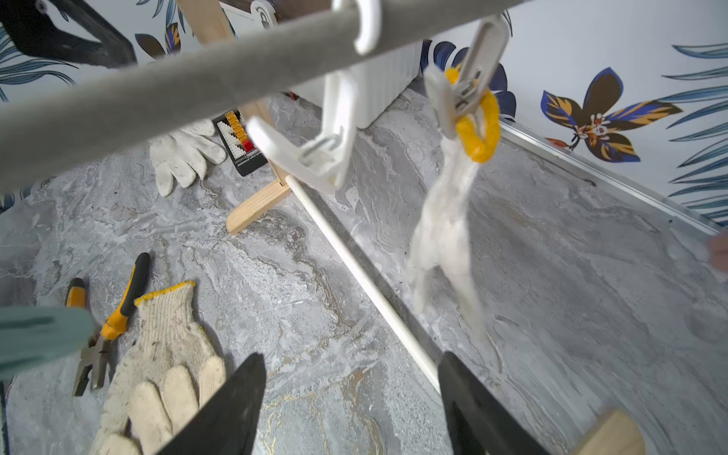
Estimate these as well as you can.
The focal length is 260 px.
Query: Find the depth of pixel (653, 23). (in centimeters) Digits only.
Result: 25.2
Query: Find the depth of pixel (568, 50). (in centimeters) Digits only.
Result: 31.2
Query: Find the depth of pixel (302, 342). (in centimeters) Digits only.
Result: 29.6
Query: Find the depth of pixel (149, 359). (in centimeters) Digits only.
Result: 30.0
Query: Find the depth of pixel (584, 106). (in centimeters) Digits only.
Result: 33.4
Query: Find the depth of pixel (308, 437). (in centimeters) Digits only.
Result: 25.4
